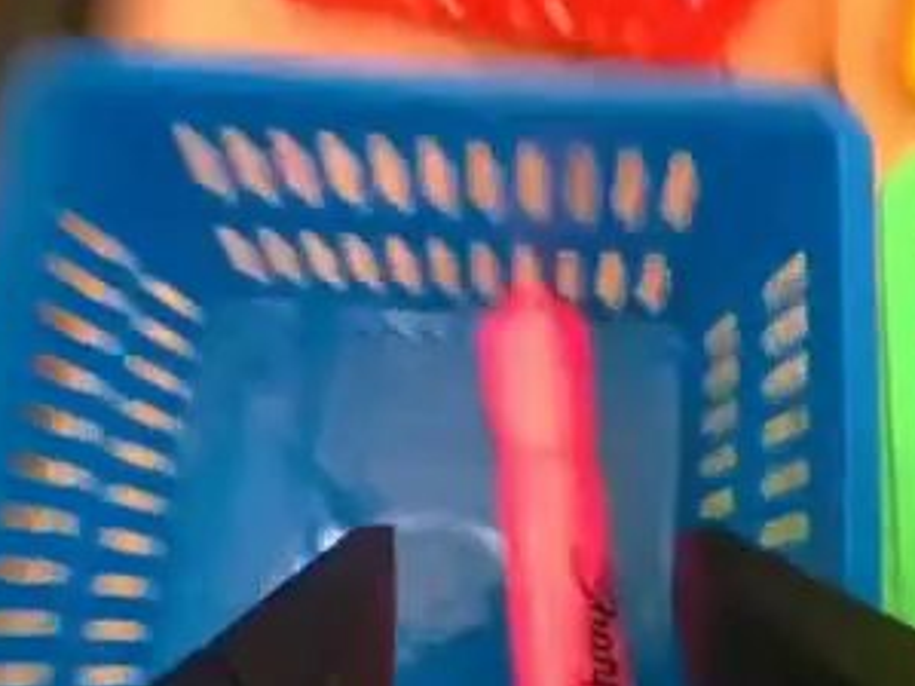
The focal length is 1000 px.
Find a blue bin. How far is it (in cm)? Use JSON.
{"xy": [84, 457], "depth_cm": 14.9}
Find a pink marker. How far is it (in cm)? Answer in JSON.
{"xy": [546, 577], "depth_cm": 15.1}
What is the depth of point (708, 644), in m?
0.096
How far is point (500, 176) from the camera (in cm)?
14.2
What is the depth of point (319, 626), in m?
0.079
